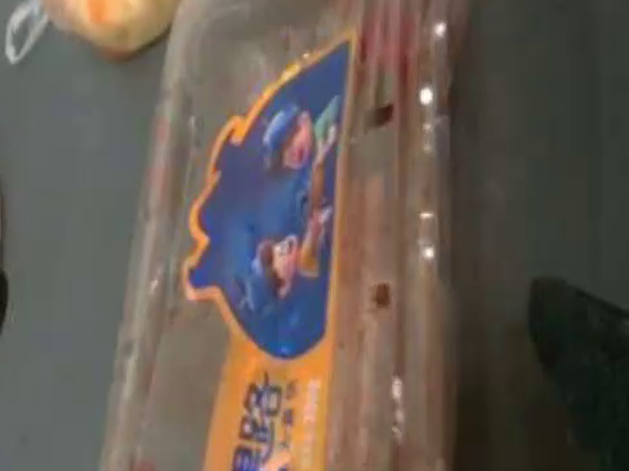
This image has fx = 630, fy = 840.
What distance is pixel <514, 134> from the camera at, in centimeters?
16.1 centimetres
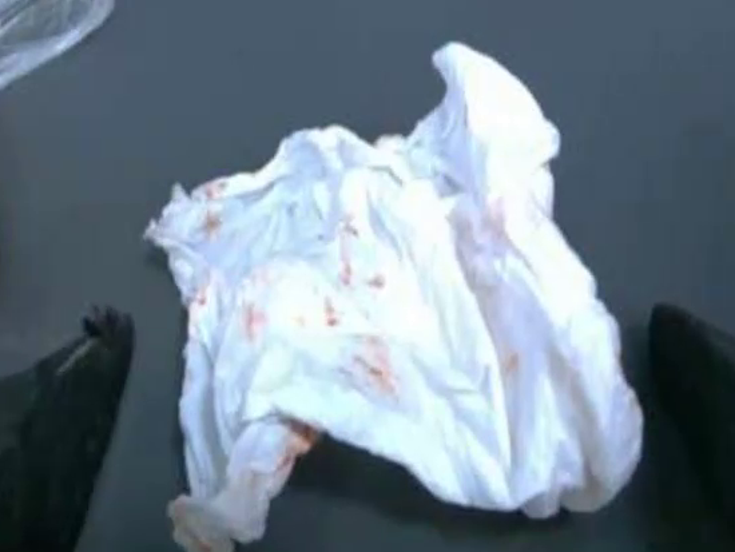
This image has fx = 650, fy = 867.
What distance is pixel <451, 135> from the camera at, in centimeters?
11.2 centimetres
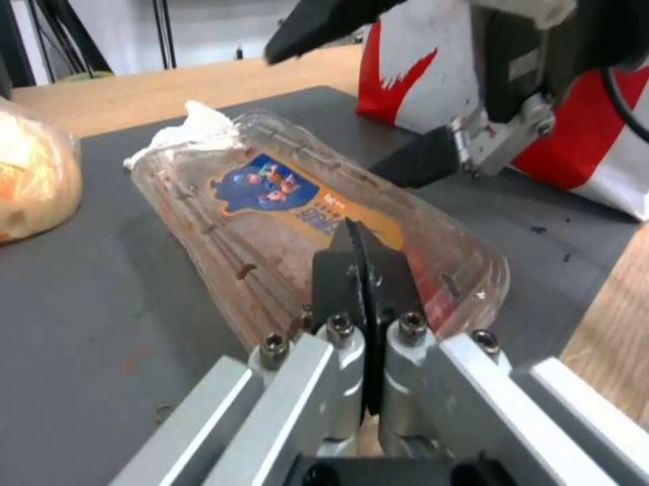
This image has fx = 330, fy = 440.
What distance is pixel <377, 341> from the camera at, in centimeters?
9.8 centimetres
